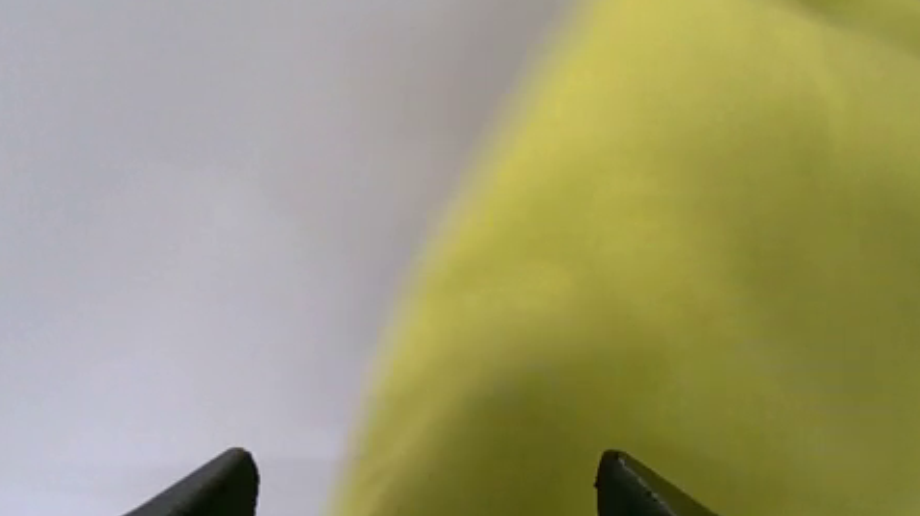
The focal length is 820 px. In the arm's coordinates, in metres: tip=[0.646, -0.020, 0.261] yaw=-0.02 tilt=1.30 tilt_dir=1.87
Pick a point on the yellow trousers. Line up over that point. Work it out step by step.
Yellow trousers: pixel (760, 277)
Spot straight below the gripper: (765, 500)
Gap right in the picture ≈ 0.010 m
Gap up in the picture ≈ 0.062 m
Picture right, in the arm's axes = (cos(yaw), sin(yaw)) = (cos(-0.02), sin(-0.02)) = (1.000, -0.020)
Picture up, in the arm's axes = (-sin(yaw), cos(yaw)) = (0.020, 1.000)
Move = gap right * picture right + gap up * picture up = 0.010 * (1.000, -0.020) + 0.062 * (0.020, 1.000) = (0.011, 0.062) m
Target = tip + move = (0.646, -0.020) + (0.011, 0.062) = (0.657, 0.042) m
Length of the move = sqrt(0.011^2 + 0.062^2) = 0.063 m
Lined up to begin with (within 0.02 m)? 0.063 >= 0.02, so no
